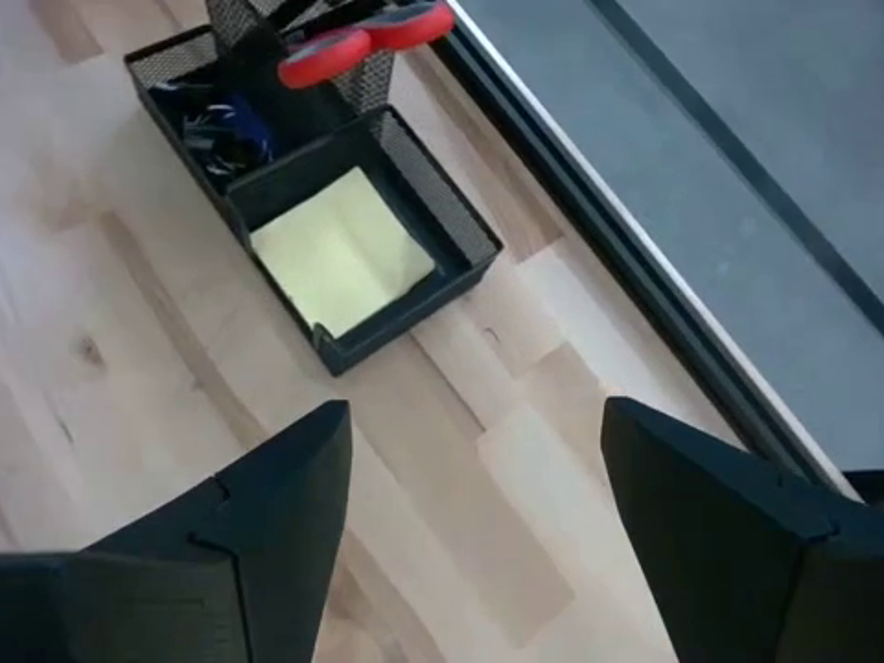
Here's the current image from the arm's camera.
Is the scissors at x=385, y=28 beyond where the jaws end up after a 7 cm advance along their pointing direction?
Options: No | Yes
Yes
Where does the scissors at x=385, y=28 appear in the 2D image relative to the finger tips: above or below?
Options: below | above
above
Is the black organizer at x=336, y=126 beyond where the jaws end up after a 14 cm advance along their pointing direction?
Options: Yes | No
Yes
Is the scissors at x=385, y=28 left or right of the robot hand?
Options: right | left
left
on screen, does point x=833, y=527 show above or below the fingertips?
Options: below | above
below
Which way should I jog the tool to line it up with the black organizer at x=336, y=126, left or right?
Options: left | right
left
